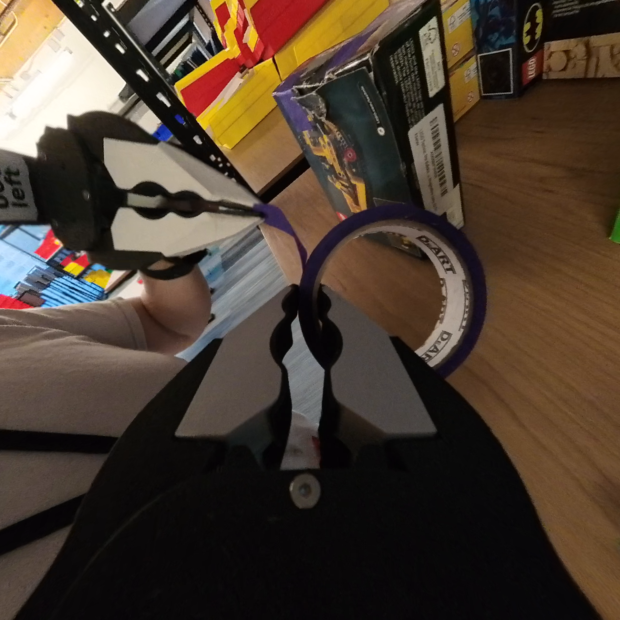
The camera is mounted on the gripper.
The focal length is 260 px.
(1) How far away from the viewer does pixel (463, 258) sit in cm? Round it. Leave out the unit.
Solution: 13
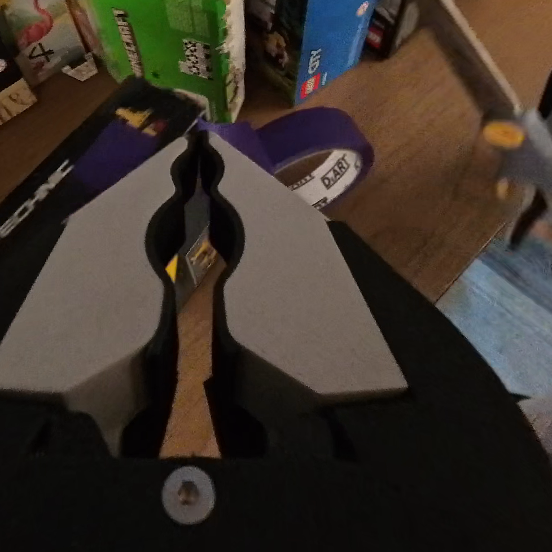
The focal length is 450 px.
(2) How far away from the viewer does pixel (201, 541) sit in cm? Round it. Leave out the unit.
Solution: 5
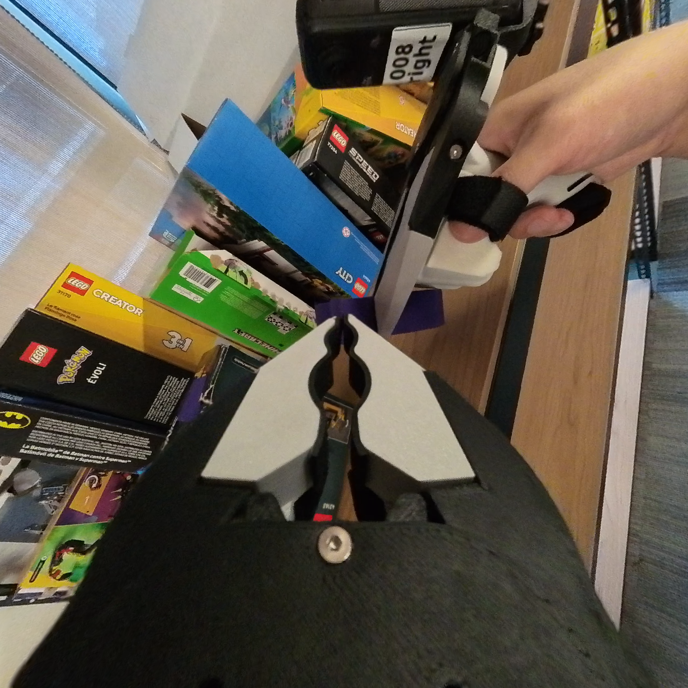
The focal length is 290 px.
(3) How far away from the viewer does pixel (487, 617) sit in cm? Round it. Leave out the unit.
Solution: 4
